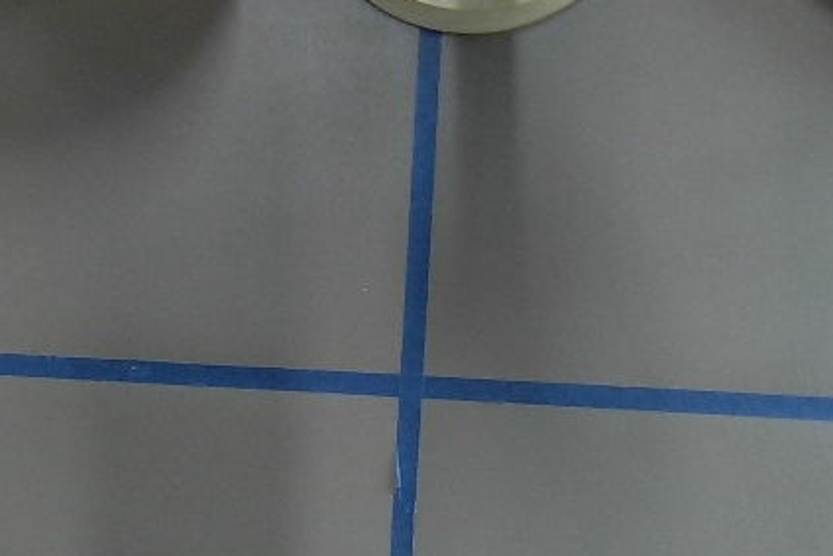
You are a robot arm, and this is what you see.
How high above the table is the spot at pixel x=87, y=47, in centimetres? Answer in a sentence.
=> The spot at pixel x=87, y=47 is 0.0 cm above the table.
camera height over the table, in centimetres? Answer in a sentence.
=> The camera is 39.5 cm above the table.
